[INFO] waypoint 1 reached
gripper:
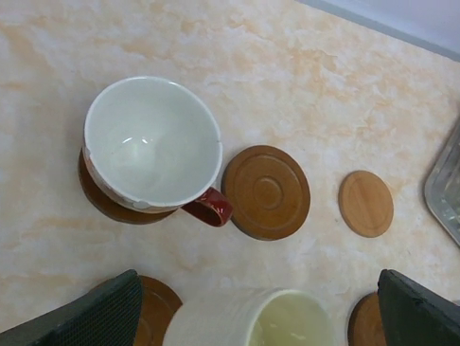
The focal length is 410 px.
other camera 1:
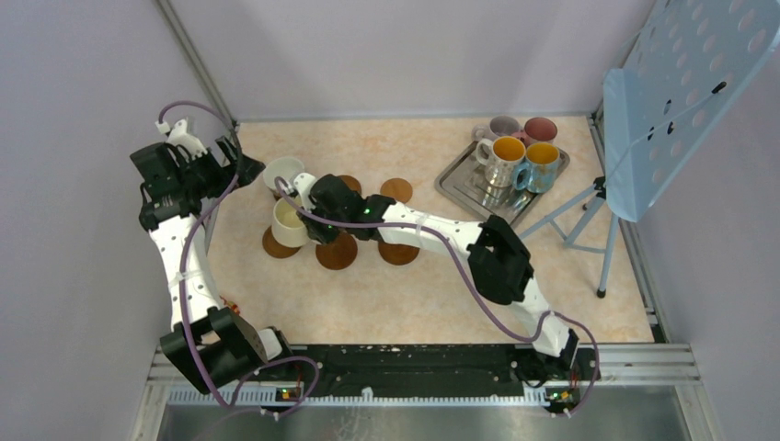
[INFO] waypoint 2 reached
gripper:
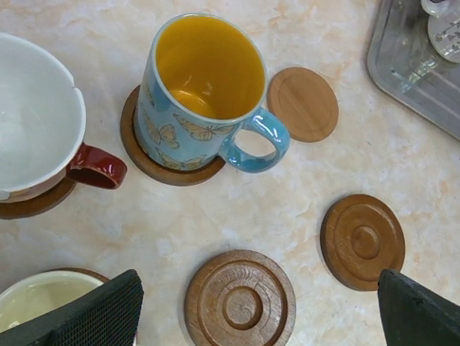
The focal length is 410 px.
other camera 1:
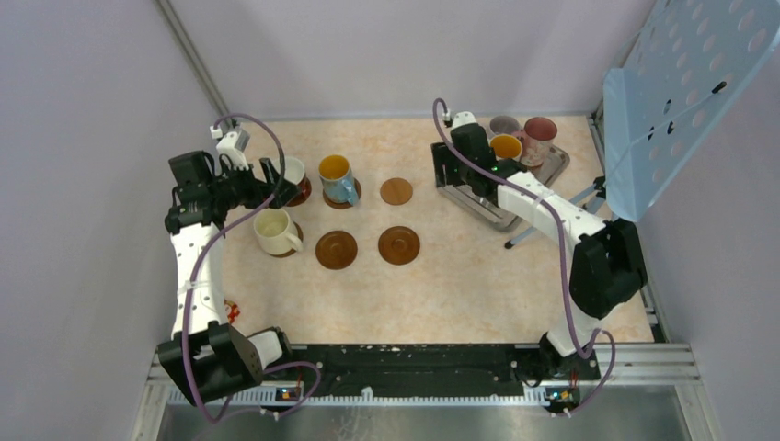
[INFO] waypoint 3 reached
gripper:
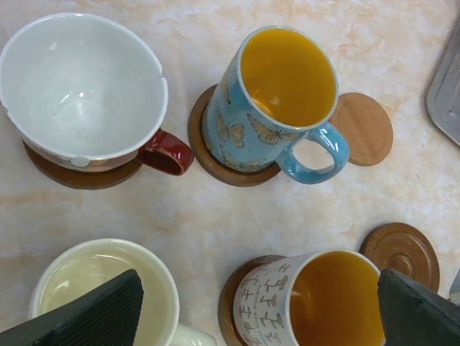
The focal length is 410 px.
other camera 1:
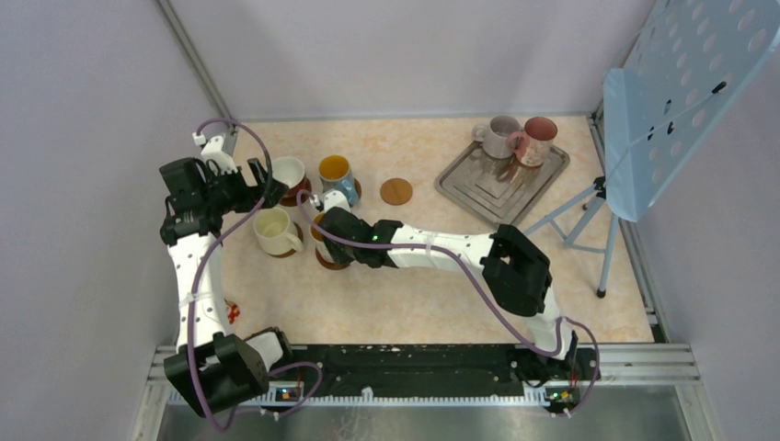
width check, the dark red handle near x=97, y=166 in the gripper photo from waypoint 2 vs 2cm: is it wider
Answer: Yes
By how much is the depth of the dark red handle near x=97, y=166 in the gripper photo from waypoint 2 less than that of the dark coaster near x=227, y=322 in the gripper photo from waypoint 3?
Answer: 8.9cm
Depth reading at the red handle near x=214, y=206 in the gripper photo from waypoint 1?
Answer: Roughly 35.3cm
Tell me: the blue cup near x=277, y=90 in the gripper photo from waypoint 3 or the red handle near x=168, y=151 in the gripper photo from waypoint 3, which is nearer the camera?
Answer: The red handle
